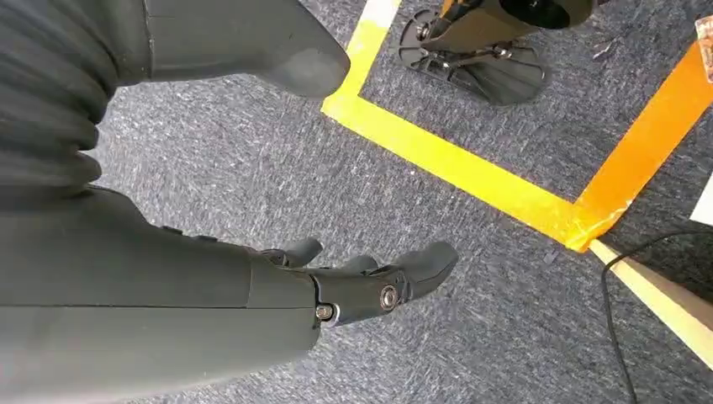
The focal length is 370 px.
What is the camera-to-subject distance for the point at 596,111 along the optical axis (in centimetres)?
49.4

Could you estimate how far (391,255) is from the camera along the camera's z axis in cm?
63.2

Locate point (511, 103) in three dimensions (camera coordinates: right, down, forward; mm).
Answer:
(225, -147, 528)

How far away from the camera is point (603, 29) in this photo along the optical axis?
0.48m

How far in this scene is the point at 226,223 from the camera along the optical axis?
766 mm

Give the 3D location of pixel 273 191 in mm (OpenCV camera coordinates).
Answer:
(-163, -26, 711)

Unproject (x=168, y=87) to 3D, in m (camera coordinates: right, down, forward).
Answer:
(-0.413, -0.256, 0.792)

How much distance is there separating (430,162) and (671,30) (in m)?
0.34

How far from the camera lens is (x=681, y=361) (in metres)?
0.49

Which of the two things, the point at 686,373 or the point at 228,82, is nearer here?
the point at 686,373

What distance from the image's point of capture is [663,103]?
0.47 metres

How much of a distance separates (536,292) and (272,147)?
0.52 meters

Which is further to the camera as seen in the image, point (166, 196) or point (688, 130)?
point (166, 196)

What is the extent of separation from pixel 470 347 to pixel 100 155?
0.95 meters

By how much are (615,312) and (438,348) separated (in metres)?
0.27

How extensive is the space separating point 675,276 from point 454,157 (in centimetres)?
33.3

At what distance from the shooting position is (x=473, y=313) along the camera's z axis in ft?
1.93

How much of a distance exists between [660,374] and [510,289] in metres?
0.22

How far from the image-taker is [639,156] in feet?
1.58

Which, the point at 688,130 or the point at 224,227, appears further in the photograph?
the point at 224,227

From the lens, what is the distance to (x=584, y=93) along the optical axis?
1.629ft
